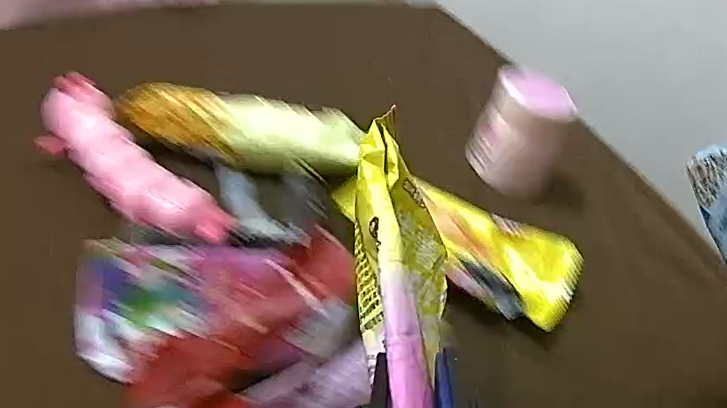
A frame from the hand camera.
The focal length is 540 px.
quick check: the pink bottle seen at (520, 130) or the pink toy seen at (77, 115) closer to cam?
the pink toy
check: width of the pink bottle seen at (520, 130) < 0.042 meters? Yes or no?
no
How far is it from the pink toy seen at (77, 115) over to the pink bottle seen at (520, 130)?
26.7 centimeters
